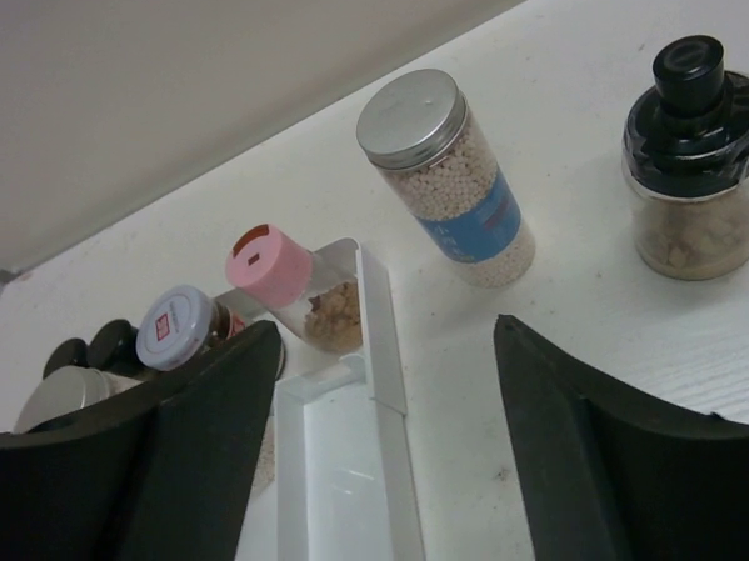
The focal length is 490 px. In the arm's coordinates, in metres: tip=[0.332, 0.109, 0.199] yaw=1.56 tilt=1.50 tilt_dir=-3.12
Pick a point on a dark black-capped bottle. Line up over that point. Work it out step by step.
Dark black-capped bottle: pixel (698, 145)
Where the gripper would land: (547, 460)
Gap right in the image ≈ 0.112 m
Gap up in the image ≈ 0.089 m
Image right, in the arm's axes = (cos(yaw), sin(yaw)) = (cos(1.56), sin(1.56)) = (0.011, 1.000)
Image up, in the arm's axes = (-sin(yaw), cos(yaw)) = (-1.000, 0.011)
Move = gap right · image right + gap up · image up = 0.112 · (0.011, 1.000) + 0.089 · (-1.000, 0.011) = (-0.088, 0.113) m
Goal = tip + move = (0.332, 0.109) + (-0.088, 0.113) = (0.244, 0.222) m
Length of the move = √((-0.088)² + 0.113²) = 0.143 m
Lined up before moving (within 0.02 m)? 0.143 ≥ 0.02, so no
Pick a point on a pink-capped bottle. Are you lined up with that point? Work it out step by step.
Pink-capped bottle: pixel (309, 292)
Where the gripper would land: (547, 460)
Gap right in the image ≈ -0.118 m
Gap up in the image ≈ 0.106 m
Image right, in the arm's axes = (cos(yaw), sin(yaw)) = (cos(1.56), sin(1.56)) = (0.011, 1.000)
Image up, in the arm's axes = (-sin(yaw), cos(yaw)) = (-1.000, 0.011)
Move = gap right · image right + gap up · image up = -0.118 · (0.011, 1.000) + 0.106 · (-1.000, 0.011) = (-0.107, -0.117) m
Goal = tip + move = (0.332, 0.109) + (-0.107, -0.117) = (0.225, -0.008) m
Length of the move = √((-0.107)² + (-0.117)²) = 0.159 m
Lined up (within 0.02 m)? 0.159 ≥ 0.02, so no
